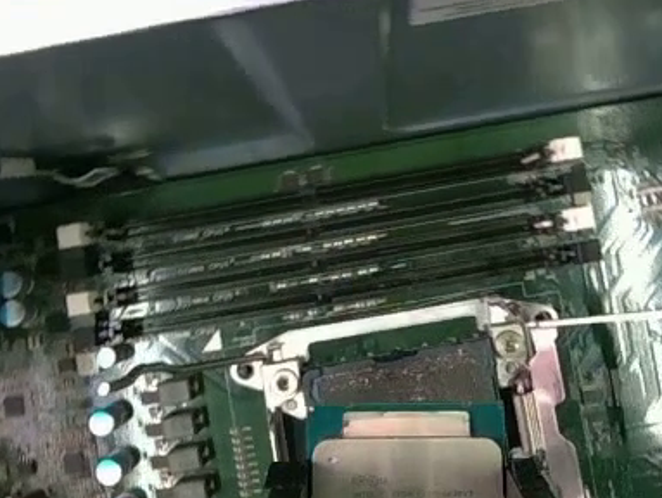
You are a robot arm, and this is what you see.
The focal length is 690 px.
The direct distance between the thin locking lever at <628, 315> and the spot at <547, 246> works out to 3.4 centimetres.
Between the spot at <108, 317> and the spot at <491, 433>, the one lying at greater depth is the spot at <108, 317>.
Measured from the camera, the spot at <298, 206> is 21.6 centimetres away.
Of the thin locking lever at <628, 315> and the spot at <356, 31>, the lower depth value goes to the spot at <356, 31>.
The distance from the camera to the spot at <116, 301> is 21.1 centimetres.
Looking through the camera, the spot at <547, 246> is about 20.7 centimetres away.
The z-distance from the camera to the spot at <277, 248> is 21.7 centimetres.
